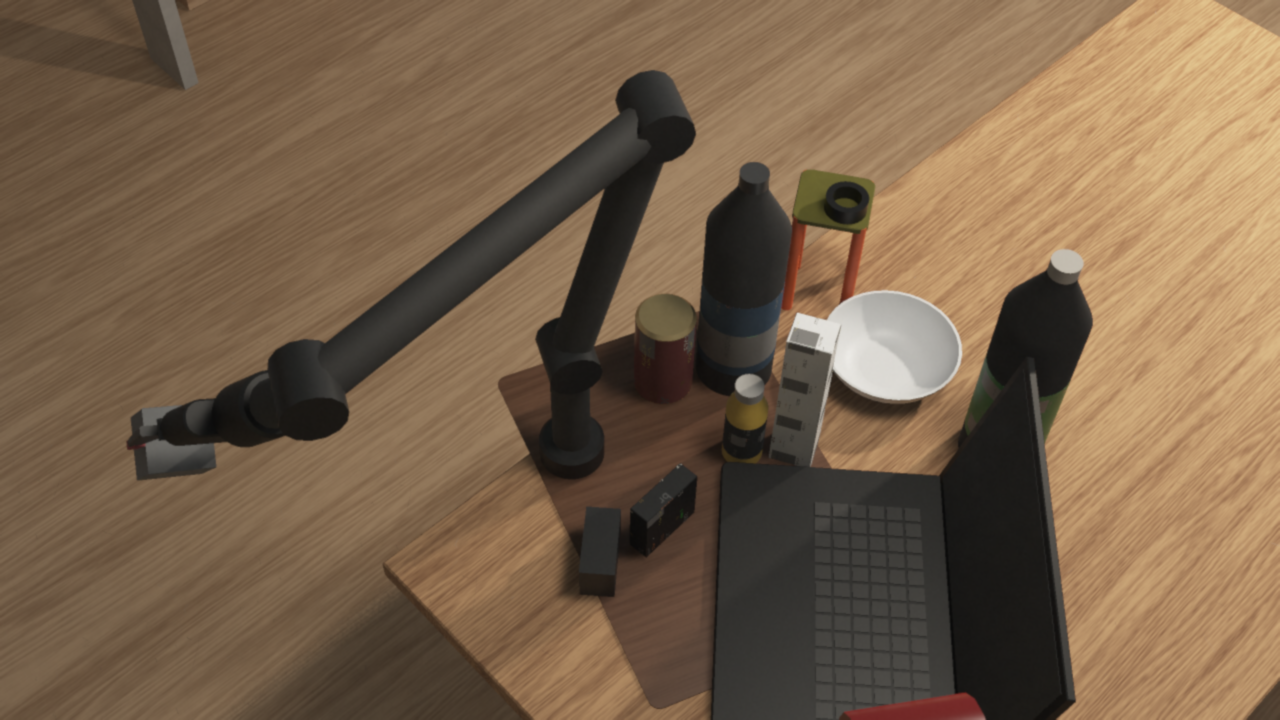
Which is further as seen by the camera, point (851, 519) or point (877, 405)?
point (877, 405)

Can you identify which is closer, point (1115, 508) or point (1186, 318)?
point (1115, 508)

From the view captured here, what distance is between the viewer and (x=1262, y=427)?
164.9 cm

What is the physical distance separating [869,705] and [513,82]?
1.785m

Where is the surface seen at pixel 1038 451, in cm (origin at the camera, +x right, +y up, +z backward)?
(36.5, -8.4, -135.1)

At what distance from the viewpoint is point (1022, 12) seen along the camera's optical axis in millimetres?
3058

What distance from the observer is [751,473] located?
1584 mm

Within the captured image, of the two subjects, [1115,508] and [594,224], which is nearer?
[594,224]

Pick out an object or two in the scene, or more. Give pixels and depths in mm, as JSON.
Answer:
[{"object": "bottle", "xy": [745, 421], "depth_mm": 1537}, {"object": "block", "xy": [600, 551], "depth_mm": 1484}]

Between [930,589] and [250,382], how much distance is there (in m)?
0.719

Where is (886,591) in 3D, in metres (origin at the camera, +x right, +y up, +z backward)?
(0.250, -0.235, -1.498)

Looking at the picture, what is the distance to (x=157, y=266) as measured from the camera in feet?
8.515

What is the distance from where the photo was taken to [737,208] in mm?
1461

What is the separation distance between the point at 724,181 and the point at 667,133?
1530 millimetres

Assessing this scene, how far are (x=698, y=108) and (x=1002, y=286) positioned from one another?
1209mm

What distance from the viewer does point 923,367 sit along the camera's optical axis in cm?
168.7

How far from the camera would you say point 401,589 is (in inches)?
60.15

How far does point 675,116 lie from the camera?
1.215 metres
